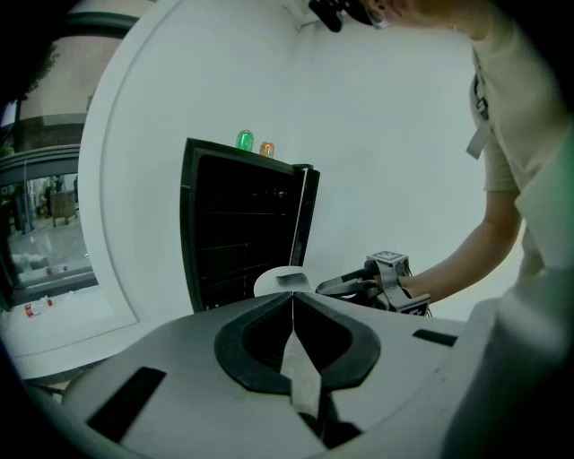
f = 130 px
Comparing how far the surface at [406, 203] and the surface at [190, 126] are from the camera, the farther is the surface at [406, 203].
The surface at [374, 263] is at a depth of 228 mm.
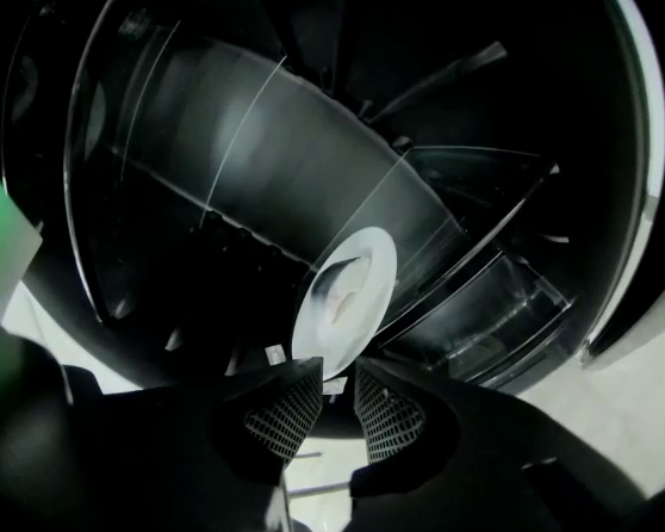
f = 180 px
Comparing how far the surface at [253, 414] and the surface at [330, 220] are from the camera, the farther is the surface at [330, 220].
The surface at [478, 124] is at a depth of 93 mm.
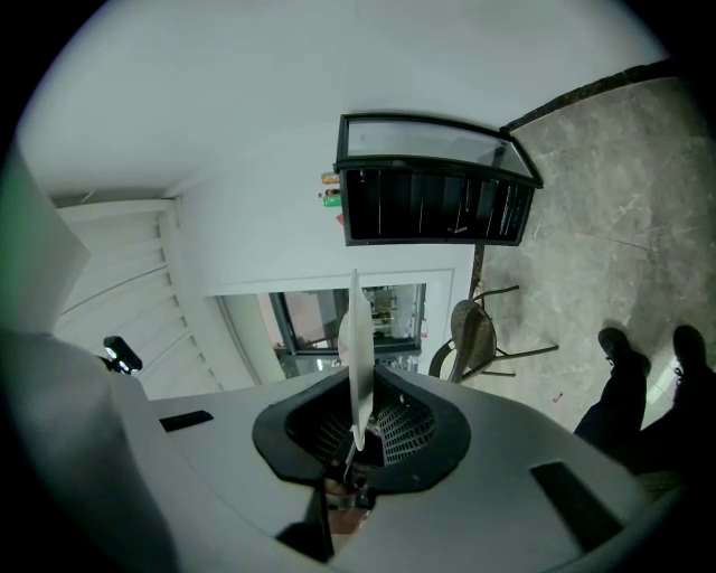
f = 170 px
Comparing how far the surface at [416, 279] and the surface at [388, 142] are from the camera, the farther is the surface at [416, 279].
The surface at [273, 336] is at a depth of 1663 mm.
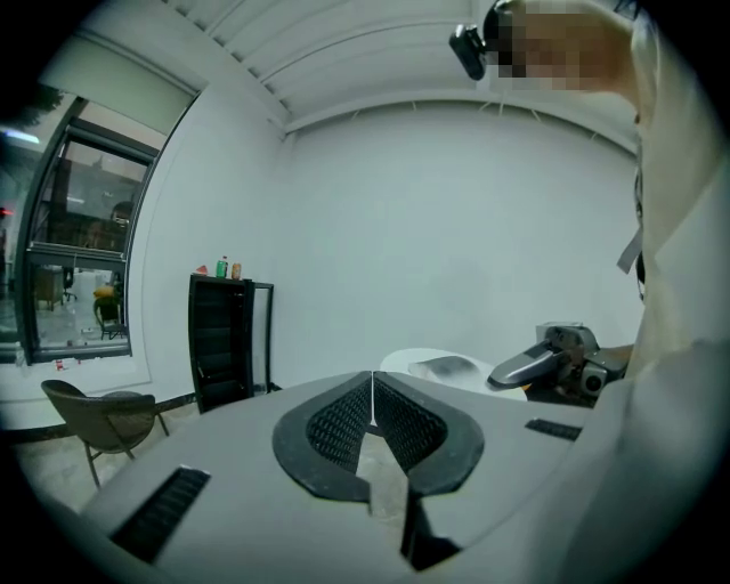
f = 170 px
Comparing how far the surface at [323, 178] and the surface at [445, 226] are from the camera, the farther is the surface at [323, 178].
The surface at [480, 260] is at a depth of 869 mm.
